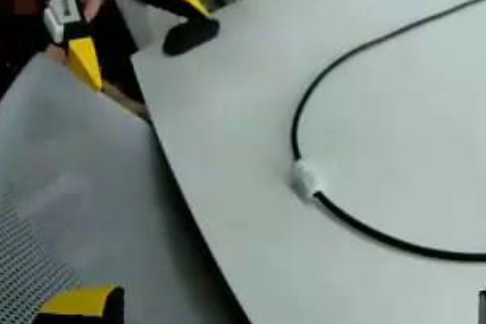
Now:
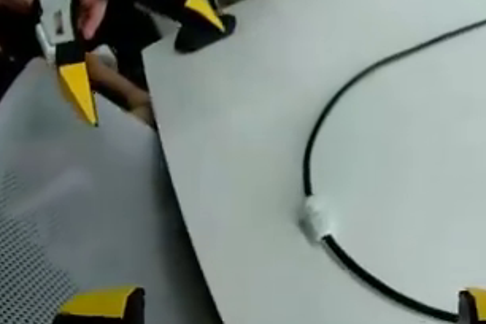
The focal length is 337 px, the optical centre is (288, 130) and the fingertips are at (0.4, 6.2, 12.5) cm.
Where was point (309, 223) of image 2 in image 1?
[300, 183]
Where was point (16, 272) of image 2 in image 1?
[27, 267]
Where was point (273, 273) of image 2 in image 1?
[270, 230]
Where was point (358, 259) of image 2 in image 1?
[347, 210]
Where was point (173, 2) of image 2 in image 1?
out of view
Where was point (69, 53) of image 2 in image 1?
[75, 31]
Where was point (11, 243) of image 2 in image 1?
[20, 237]
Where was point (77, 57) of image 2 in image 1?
[83, 35]
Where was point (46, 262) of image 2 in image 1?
[56, 257]
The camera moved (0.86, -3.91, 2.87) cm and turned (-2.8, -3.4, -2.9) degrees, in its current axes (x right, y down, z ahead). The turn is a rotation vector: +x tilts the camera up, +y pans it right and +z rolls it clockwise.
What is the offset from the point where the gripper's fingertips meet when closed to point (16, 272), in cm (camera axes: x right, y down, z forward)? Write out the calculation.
Same point in image 1: (27, 267)
Lens distortion: too large to triangulate
Estimated depth: about 14.8 cm
Right of the camera: about -17.4 cm
Down from the camera: about 9.1 cm
From the fingertips = (right, down, depth) - fingertips = (-17.4, 9.1, 14.8) - (0.4, 6.2, 12.5) = (-17.8, 2.9, 2.3) cm
Between the fingers? no
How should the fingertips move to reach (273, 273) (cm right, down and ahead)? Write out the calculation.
Same point in image 1: (270, 230)
Lens distortion: too large to triangulate
Estimated depth: about 23.0 cm
Right of the camera: about -1.0 cm
Down from the camera: about 10.5 cm
From the fingertips = (right, down, depth) - fingertips = (-1.0, 10.5, 23.0) - (0.4, 6.2, 12.5) = (-1.4, 4.3, 10.5) cm
Between the fingers? no
